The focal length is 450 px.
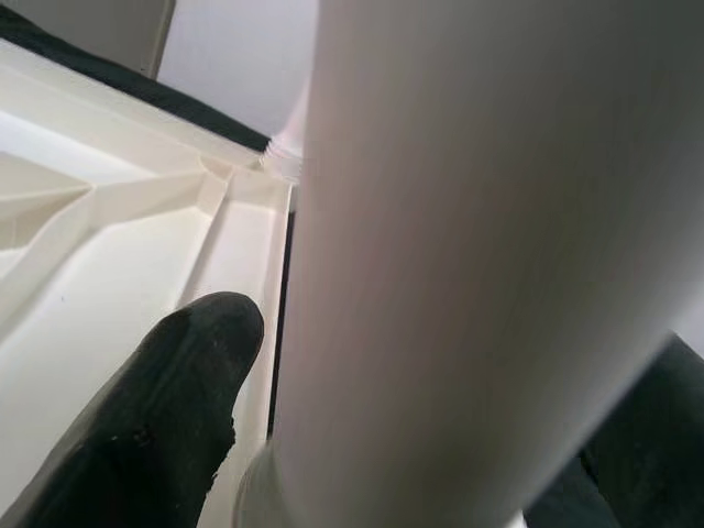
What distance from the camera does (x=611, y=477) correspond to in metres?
0.067

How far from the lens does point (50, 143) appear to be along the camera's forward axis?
33.2 centimetres

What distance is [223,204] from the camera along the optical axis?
1.233 ft

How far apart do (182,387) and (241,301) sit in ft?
0.095

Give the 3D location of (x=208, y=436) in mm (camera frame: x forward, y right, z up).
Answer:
(66, -21, -26)

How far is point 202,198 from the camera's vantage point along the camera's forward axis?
0.372m

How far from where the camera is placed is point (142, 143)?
0.386 metres

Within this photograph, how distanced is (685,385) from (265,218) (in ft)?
1.154

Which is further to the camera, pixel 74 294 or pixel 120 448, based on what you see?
pixel 74 294

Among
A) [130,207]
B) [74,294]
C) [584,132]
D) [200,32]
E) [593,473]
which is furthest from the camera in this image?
[200,32]

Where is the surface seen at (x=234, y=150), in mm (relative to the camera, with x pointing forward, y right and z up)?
(442, -115, 107)

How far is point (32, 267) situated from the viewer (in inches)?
8.61

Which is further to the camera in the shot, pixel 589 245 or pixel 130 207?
pixel 130 207

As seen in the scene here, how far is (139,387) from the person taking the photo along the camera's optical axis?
0.197 feet

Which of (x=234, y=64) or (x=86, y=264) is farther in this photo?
(x=234, y=64)

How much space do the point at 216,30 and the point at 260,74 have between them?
74mm

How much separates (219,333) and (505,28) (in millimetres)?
65

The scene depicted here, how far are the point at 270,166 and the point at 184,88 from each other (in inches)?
9.75

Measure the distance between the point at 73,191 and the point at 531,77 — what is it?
31.4cm

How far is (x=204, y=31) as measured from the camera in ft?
1.811

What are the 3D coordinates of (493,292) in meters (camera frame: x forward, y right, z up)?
(0.051, 0.016, -0.004)

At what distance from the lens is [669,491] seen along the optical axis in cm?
6.1

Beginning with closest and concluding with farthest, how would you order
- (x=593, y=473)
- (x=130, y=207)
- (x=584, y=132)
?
(x=584, y=132), (x=593, y=473), (x=130, y=207)
